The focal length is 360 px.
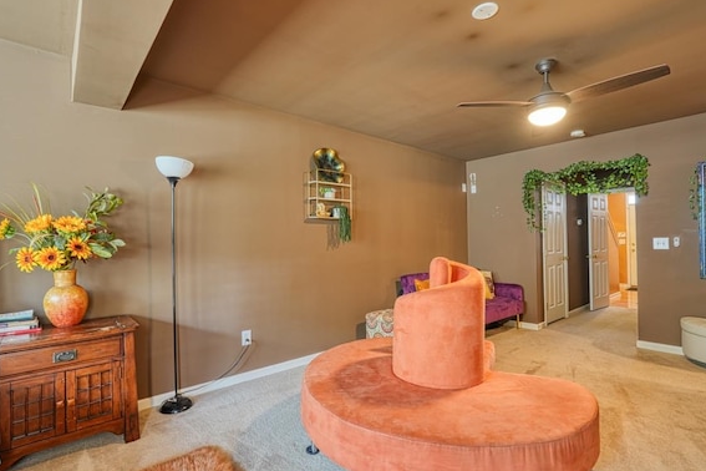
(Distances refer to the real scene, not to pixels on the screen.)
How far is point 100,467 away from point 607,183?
18.1ft

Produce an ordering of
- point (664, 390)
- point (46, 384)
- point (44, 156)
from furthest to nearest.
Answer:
1. point (664, 390)
2. point (44, 156)
3. point (46, 384)

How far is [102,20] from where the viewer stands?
5.47ft

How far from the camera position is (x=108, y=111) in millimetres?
2615

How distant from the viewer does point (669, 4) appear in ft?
6.49

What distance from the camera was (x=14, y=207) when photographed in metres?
2.27

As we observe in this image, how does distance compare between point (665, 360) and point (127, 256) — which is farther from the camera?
point (665, 360)

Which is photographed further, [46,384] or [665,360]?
[665,360]

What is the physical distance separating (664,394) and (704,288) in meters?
1.63

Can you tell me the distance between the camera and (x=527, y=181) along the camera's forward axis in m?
4.99

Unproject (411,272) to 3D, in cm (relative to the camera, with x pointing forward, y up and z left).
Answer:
(473, -48, -77)

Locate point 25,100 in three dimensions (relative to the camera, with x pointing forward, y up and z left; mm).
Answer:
(2334, 875, 2124)

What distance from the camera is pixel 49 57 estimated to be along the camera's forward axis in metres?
2.41

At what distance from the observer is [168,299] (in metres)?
2.83

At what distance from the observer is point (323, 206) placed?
3.75 meters

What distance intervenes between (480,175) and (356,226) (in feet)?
8.26

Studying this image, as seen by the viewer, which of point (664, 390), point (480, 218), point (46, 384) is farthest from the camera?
point (480, 218)

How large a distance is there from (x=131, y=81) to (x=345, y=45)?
1376 millimetres

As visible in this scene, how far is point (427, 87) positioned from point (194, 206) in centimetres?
216

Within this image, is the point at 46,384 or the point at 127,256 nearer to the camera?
the point at 46,384

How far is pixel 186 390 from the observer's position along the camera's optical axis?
2.89m

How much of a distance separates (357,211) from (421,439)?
3.14 metres

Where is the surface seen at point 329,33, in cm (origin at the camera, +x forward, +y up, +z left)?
(221, 123, 14)
